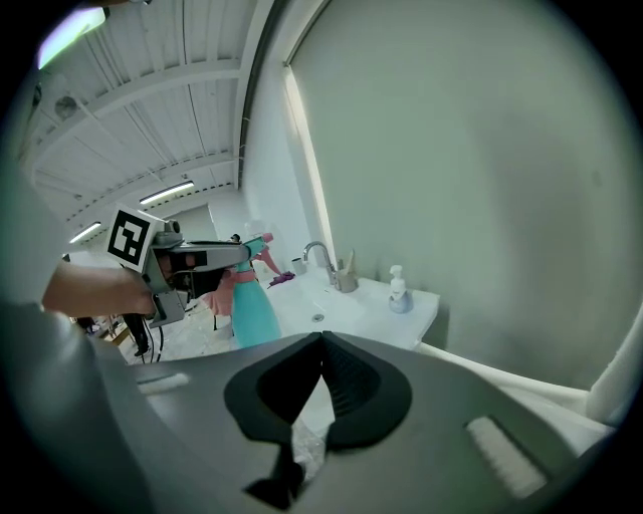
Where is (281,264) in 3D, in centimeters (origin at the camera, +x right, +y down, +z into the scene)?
(-53.1, 11.3, 198.2)

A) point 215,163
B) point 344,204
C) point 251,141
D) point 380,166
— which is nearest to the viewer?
point 380,166

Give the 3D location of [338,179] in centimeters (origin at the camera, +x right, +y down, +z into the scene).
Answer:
(9.5, -45.1, 83.2)

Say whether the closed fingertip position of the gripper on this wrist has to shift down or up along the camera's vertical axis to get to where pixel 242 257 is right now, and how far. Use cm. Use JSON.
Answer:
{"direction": "up", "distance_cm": 5.1}

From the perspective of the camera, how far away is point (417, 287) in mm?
607

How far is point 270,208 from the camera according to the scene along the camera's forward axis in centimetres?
168.7

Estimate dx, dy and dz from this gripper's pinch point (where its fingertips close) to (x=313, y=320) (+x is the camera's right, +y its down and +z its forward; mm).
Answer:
(-26, 224, 514)

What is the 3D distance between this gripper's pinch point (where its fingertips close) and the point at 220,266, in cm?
15.8

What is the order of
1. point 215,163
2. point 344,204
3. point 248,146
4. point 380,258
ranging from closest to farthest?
1. point 380,258
2. point 344,204
3. point 248,146
4. point 215,163

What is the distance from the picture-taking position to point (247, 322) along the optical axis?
0.716 feet

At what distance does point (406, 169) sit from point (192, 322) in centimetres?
361.8

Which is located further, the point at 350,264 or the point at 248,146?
the point at 248,146

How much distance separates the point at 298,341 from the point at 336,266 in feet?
3.407

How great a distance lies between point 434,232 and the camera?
0.484 m

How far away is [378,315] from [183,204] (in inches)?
209.59

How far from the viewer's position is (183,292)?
17.0 centimetres

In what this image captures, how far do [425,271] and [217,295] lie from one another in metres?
2.148

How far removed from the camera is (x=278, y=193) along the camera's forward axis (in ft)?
4.247

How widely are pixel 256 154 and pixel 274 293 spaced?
1725mm

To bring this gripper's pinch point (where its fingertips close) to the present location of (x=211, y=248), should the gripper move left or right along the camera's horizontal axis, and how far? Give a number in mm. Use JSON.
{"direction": "left", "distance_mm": 138}

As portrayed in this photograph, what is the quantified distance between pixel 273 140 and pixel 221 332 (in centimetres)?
245.6

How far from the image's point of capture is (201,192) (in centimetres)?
355.0

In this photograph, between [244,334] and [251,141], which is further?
[251,141]

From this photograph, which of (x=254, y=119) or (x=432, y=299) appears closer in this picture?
(x=432, y=299)

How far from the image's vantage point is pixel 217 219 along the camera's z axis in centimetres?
383.1

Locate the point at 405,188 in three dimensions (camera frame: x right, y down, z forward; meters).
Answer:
(0.329, -0.267, 0.526)

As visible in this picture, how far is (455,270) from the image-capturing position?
1.467ft
